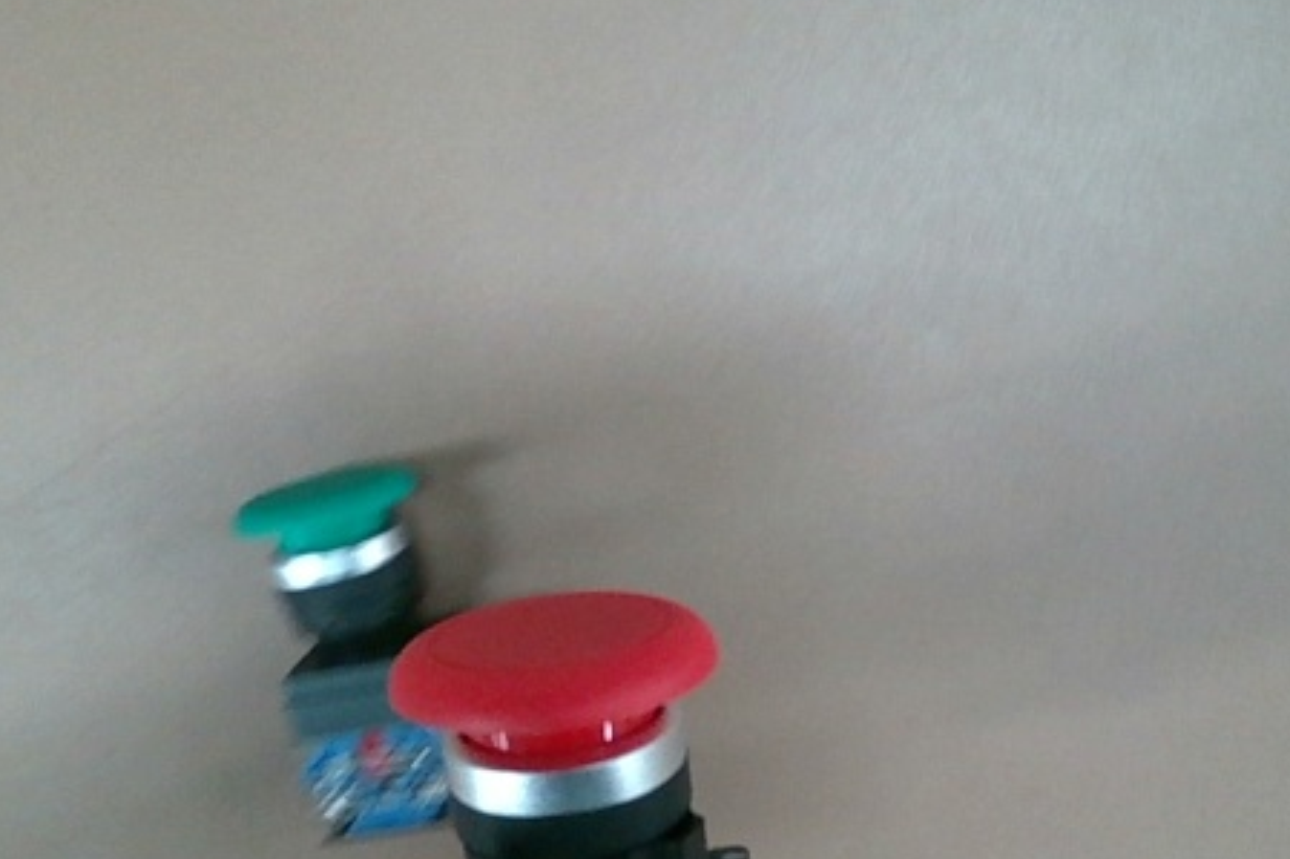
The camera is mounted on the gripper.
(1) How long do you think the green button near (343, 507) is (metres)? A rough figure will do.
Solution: 0.04m
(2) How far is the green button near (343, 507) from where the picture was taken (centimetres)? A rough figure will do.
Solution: 23cm
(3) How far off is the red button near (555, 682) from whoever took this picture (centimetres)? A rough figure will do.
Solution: 13cm
